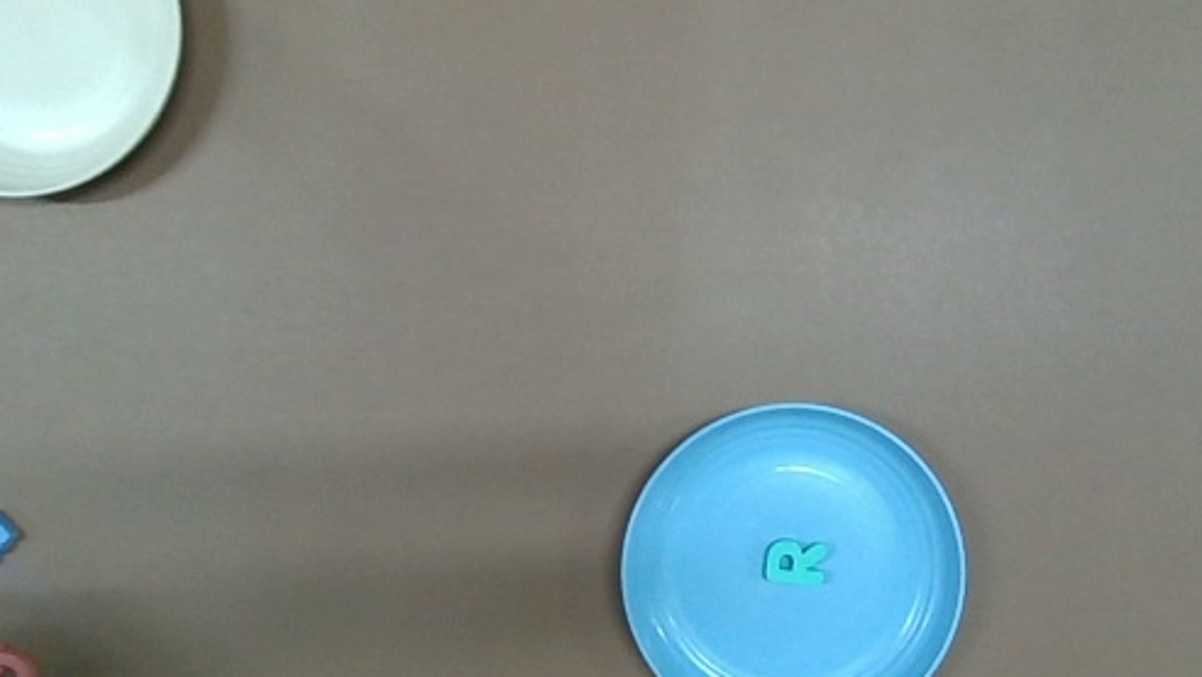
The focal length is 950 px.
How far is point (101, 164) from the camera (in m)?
0.550
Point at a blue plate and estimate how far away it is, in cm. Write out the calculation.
Position in the image: (792, 548)
Edge pixels: (624, 573), (963, 573)
Span in pixels = 963 − 624 = 339 px
Actual span ≈ 19.6 cm
Distance = focal length × actual span / span in pixels = 950 × 19.6 / 339 = 54.9 cm
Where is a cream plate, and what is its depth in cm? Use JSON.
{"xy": [50, 15], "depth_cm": 56.4}
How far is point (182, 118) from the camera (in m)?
0.568
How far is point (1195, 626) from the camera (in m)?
0.560
